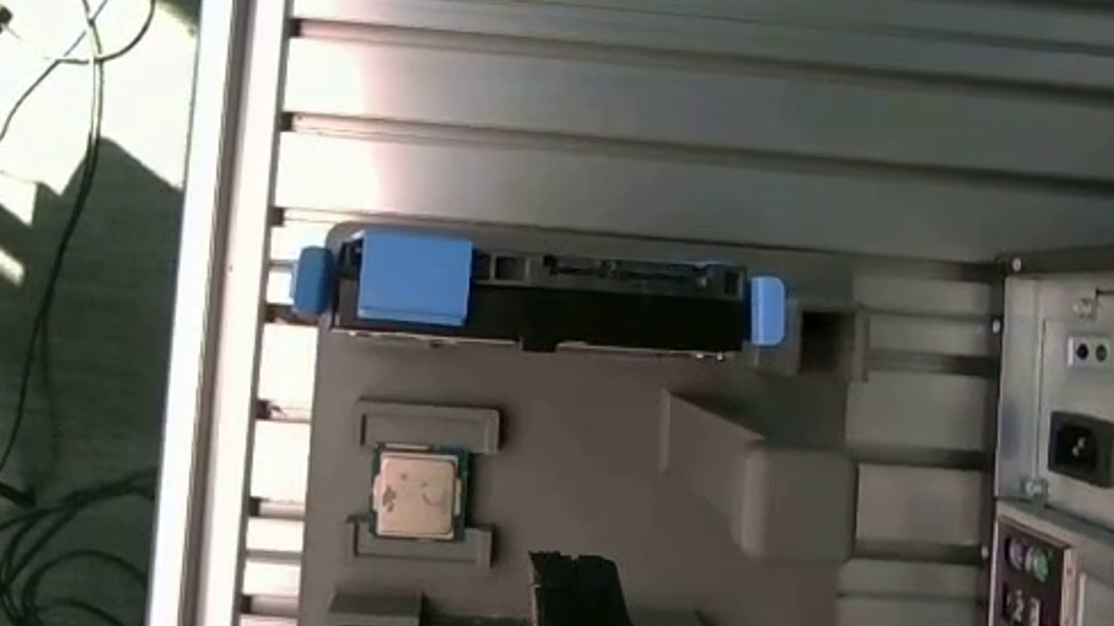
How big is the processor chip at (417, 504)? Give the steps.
Actual size ≈ 3.5 cm
Endpoints: (416, 538), (420, 449)
Size in pixels = √((420 − 416)² + (538 − 449)²) = 89 px
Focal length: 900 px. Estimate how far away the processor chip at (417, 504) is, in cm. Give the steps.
Distance = focal length × actual size ÷ size in pixels = 900 × 3.5 ÷ 89 = 35.4 cm
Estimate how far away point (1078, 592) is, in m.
0.313
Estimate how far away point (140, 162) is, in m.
1.204
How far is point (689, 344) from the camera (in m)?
0.219
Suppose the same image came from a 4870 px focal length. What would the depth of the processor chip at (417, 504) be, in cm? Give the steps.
Distance = focal length × actual size ÷ size in pixels = 4870 × 3.5 ÷ 89 = 191.5 cm
